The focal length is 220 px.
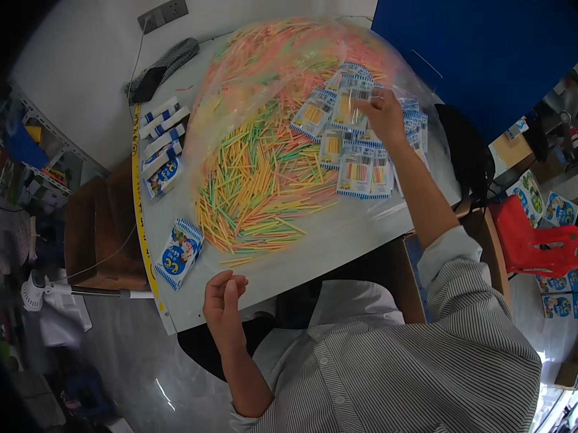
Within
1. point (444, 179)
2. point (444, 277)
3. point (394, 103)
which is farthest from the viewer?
point (444, 179)

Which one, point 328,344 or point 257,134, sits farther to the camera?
point 257,134

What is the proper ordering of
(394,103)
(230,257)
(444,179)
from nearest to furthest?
1. (394,103)
2. (230,257)
3. (444,179)

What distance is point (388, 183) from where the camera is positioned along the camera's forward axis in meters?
0.403

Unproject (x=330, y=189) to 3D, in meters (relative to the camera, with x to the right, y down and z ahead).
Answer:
(0.078, -0.052, 0.413)

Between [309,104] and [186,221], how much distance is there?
1.098 ft

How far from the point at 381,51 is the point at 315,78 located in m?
0.192

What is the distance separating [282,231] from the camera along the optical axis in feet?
1.284

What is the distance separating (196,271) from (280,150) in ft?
0.934

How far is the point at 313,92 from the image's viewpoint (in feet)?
1.358

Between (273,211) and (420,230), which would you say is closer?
(420,230)

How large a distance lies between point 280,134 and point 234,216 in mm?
195

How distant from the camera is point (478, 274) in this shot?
0.184 metres

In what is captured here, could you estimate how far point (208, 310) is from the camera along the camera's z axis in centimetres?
26.8

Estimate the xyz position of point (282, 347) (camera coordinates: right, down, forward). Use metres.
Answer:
(-0.023, 0.301, 0.447)

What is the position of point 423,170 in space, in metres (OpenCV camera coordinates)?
(0.193, -0.070, 0.275)

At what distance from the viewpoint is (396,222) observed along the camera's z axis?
393mm

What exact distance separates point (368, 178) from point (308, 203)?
12.5 centimetres

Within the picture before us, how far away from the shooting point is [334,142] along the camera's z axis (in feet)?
1.324

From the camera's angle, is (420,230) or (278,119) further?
(278,119)

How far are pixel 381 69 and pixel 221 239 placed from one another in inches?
20.05

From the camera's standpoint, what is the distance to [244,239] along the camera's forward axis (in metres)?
0.388

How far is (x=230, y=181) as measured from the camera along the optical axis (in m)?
0.421
